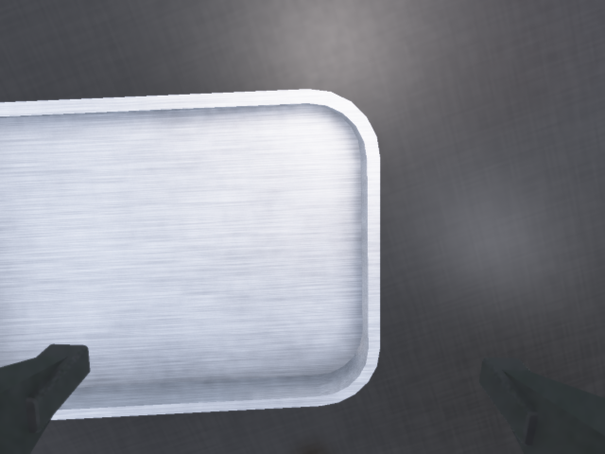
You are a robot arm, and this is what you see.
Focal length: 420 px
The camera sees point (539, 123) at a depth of 22 cm.
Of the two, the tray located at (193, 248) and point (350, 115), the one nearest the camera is point (350, 115).
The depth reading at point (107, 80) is 21 cm.
